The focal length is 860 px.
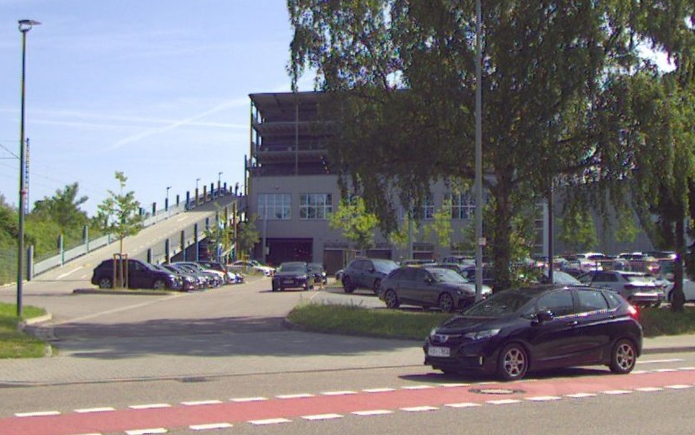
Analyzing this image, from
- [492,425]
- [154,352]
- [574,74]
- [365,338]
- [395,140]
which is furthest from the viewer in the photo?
[395,140]

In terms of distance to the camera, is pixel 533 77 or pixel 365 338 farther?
pixel 533 77

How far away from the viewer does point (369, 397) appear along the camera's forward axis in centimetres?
1093

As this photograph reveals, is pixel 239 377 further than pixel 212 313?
No

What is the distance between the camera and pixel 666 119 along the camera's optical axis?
76.4ft

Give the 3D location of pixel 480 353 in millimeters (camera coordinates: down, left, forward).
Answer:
(2190, -2199, 14531)

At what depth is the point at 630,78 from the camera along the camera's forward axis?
23148 millimetres

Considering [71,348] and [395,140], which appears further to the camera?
[395,140]

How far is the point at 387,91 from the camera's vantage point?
27.3 meters

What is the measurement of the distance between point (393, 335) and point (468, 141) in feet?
21.1

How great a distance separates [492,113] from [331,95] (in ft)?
15.3

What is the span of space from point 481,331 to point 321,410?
5.43m

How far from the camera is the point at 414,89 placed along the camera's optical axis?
23.5 meters

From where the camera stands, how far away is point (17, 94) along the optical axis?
2425cm

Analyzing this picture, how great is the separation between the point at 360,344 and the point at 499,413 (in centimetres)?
864

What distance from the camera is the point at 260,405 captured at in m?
9.87

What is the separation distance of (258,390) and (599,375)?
218 inches

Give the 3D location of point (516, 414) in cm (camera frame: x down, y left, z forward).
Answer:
(209, -185, 960)

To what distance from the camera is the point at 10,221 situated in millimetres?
70721

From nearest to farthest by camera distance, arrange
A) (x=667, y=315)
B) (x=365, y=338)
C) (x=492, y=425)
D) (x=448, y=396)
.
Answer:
(x=492, y=425)
(x=448, y=396)
(x=365, y=338)
(x=667, y=315)

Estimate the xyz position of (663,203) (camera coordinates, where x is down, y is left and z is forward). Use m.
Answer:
(-0.40, -9.65, 27.38)

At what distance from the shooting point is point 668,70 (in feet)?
90.9

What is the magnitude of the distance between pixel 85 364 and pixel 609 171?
1627cm
